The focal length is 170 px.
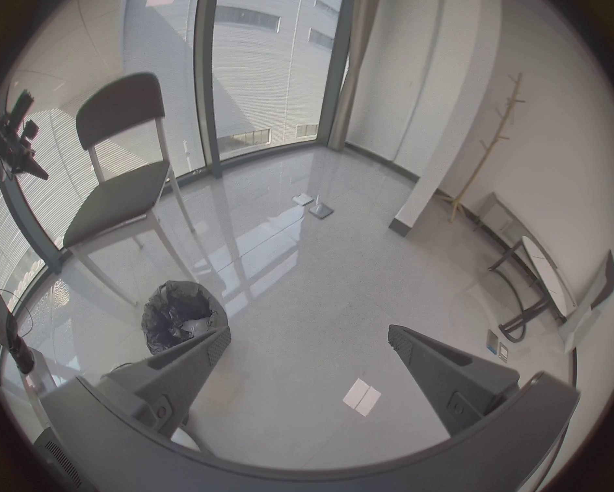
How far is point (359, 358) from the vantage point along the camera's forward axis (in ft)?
1.857

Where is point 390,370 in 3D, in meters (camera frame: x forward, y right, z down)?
(0.537, 0.335, 0.498)

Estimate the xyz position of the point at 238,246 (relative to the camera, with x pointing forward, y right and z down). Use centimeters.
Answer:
(83.2, -35.6, 0.0)

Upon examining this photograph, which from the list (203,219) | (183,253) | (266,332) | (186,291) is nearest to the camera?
(186,291)

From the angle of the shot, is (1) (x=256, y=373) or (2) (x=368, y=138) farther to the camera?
(2) (x=368, y=138)

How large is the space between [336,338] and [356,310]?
158mm

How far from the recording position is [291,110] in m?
1.488

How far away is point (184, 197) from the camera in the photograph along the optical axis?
1.024m

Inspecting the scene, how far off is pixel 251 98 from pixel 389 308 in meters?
1.842

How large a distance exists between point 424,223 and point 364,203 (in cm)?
57.5

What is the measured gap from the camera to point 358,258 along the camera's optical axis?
0.895 meters

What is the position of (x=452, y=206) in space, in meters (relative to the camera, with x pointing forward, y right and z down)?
(1.609, 1.763, -0.471)

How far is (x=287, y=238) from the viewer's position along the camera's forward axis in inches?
36.02

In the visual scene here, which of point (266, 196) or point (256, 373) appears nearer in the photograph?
point (256, 373)

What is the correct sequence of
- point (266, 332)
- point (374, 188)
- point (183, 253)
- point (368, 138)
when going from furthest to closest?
point (368, 138)
point (374, 188)
point (183, 253)
point (266, 332)

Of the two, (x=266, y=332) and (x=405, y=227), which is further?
(x=405, y=227)

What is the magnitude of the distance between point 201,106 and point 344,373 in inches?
66.52

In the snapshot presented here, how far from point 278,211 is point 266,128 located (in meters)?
1.045

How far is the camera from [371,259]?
35.54 inches

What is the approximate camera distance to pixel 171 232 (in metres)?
0.813

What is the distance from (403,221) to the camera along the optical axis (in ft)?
3.361

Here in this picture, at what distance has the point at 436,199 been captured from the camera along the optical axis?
163.0cm

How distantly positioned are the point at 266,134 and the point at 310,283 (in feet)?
5.087
